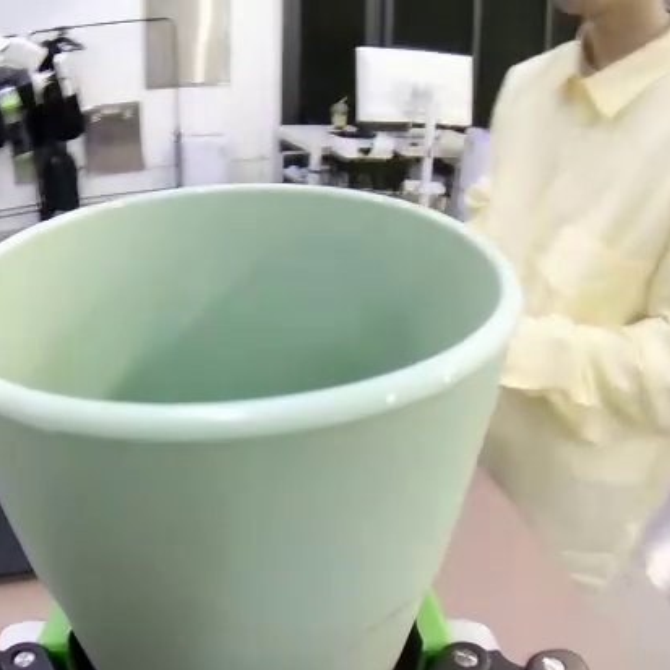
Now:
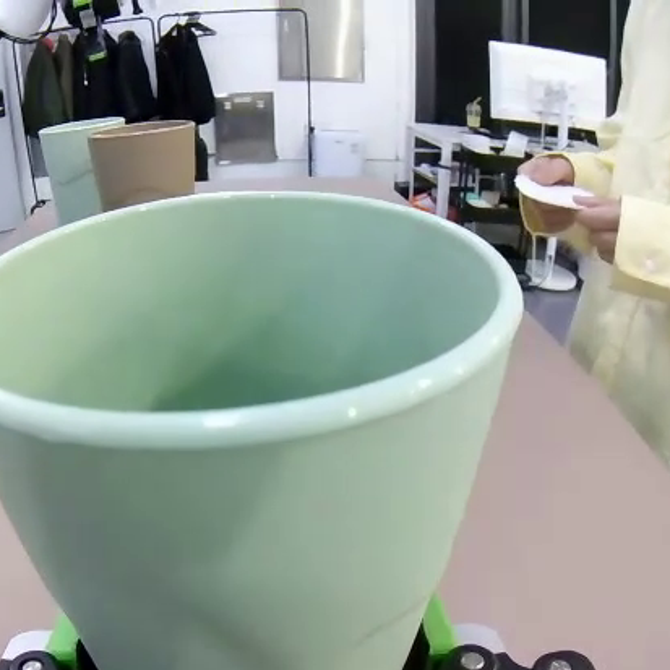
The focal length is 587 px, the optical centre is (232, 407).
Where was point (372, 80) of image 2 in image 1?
[238, 83]
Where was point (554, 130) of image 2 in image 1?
[420, 127]
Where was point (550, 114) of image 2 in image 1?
[417, 113]
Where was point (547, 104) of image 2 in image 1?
[413, 104]
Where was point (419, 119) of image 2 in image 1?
[285, 121]
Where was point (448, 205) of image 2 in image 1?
hidden
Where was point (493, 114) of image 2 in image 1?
[361, 116]
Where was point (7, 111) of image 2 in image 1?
out of view
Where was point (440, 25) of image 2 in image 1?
[304, 24]
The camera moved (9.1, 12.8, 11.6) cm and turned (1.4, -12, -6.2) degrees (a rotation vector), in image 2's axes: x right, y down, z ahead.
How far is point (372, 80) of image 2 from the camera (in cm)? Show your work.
In image 1: (238, 83)
Lens distortion: too large to triangulate
Estimated depth ~ 365.3 cm
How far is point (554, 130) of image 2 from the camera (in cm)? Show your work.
In image 1: (420, 127)
Lens distortion: too large to triangulate
Estimated depth ~ 277.6 cm
